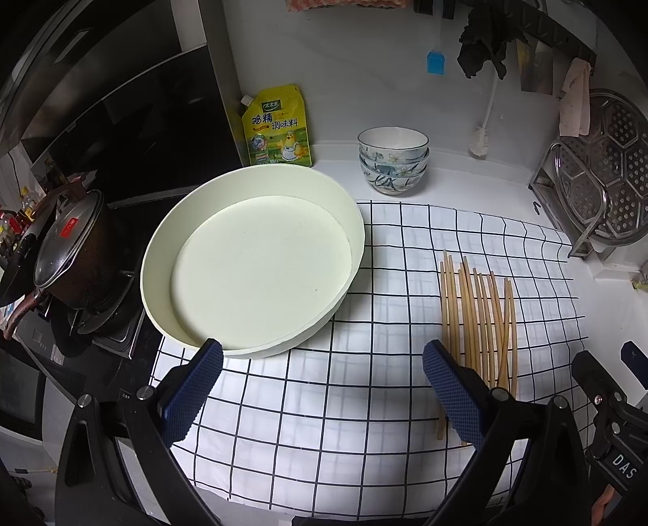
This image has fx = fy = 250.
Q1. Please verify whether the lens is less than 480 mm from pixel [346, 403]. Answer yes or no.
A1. yes

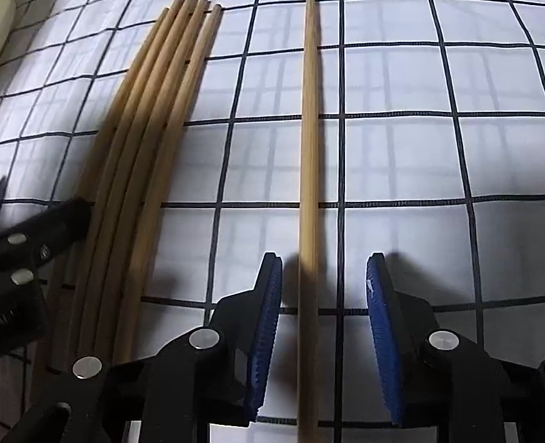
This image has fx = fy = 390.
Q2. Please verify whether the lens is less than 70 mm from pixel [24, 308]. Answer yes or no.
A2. no

